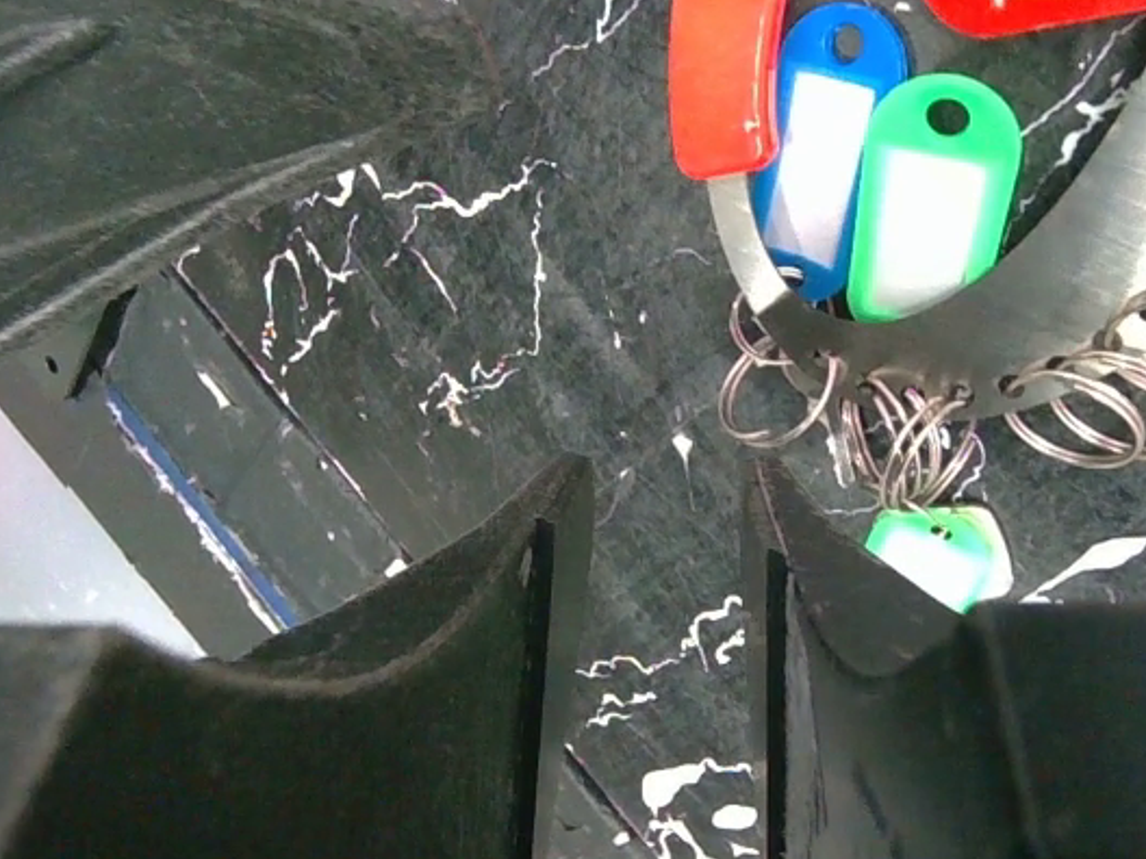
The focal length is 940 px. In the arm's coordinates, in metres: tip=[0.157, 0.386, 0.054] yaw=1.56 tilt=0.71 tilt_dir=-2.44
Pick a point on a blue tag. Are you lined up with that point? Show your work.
Blue tag: at (845, 61)
Going straight down, the gripper lands at: (762, 394)
Gap right in the image ≈ 0.014 m
Gap up in the image ≈ 0.061 m
Image right, in the arm's axes = (cos(yaw), sin(yaw)) = (cos(1.56), sin(1.56)) = (0.011, 1.000)
Image up, in the arm's axes = (-sin(yaw), cos(yaw)) = (-1.000, 0.011)
Move = gap right × image right + gap up × image up = 0.014 × (0.011, 1.000) + 0.061 × (-1.000, 0.011) = (-0.061, 0.015) m
New position = tip + move = (0.157, 0.386) + (-0.061, 0.015) = (0.096, 0.401) m
Length of the move = √((-0.061)² + 0.015²) = 0.063 m
Lined up (within 0.02 m)? 0.063 ≥ 0.02, so no
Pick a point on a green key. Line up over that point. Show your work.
Green key: at (940, 152)
Going straight down, the gripper lands at: (762, 394)
Gap right in the image ≈ 0.033 m
Gap up in the image ≈ 0.049 m
Image right, in the arm's axes = (cos(yaw), sin(yaw)) = (cos(1.56), sin(1.56)) = (0.011, 1.000)
Image up, in the arm's axes = (-sin(yaw), cos(yaw)) = (-1.000, 0.011)
Move = gap right × image right + gap up × image up = 0.033 × (0.011, 1.000) + 0.049 × (-1.000, 0.011) = (-0.049, 0.034) m
New position = tip + move = (0.157, 0.386) + (-0.049, 0.034) = (0.108, 0.420) m
Length of the move = √((-0.049)² + 0.034²) = 0.060 m
Already lined up (within 0.02 m)? 0.060 ≥ 0.02, so no
